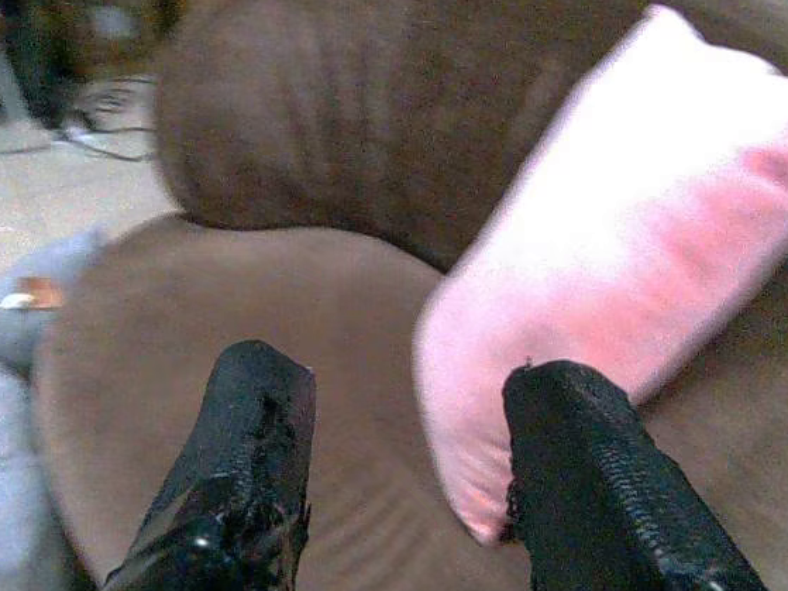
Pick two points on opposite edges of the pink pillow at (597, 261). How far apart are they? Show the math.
Real size: about 36.6 cm
Opposite edges: (429, 437), (775, 76)
Apparent size = sqrt((775 - 429)^2 + (437 - 76)^2) = 500 px
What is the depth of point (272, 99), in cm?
74.3
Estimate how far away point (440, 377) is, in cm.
51.7
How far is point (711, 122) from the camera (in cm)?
32.9
